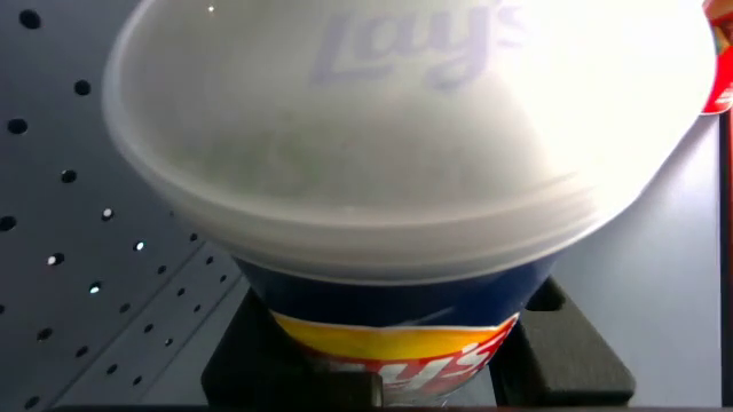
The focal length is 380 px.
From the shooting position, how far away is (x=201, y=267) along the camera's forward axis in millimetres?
241

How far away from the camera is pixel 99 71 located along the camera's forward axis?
0.158 meters

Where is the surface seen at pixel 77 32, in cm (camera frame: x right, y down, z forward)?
(-11.4, -7.1, 14.7)

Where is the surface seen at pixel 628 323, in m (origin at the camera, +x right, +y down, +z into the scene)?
(0.155, 0.067, 0.220)

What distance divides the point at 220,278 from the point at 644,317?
270 millimetres

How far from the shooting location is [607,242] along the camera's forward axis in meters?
0.257

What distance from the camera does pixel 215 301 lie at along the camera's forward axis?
0.260m

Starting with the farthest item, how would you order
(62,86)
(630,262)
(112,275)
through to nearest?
1. (630,262)
2. (112,275)
3. (62,86)

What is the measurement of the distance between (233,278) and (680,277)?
296 millimetres

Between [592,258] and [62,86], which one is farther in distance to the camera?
[592,258]

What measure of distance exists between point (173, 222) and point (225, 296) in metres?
0.076

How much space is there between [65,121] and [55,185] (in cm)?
2.8

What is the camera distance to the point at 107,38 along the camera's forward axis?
0.156m

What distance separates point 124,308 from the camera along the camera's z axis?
20.5 centimetres

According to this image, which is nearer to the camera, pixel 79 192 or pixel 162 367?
pixel 79 192

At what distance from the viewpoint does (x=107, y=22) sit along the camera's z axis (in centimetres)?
15.5

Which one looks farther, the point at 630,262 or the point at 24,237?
the point at 630,262

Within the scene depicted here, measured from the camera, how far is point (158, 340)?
0.749ft

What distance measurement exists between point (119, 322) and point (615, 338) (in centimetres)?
27.9

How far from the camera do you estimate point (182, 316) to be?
0.239 metres

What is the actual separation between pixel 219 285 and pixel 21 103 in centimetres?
15.4

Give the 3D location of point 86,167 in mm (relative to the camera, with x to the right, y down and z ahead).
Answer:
(-125, -19, 166)

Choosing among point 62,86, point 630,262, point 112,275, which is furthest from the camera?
point 630,262
